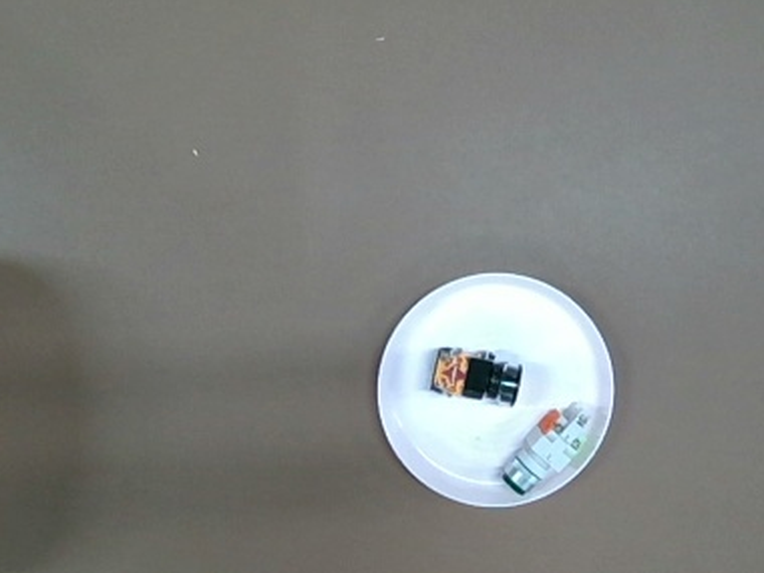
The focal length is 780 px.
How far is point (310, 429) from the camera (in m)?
0.626
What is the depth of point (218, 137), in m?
0.602
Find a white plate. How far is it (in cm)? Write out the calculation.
Location: (453, 441)
Opposite edges: (378, 390), (614, 390)
Apparent size = 614 - 378 = 236 px
True size ≈ 18.5 cm
Distance from the camera = focal length × true size / apparent size = 780 × 18.5 / 236 = 61.1 cm
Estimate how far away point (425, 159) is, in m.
0.606
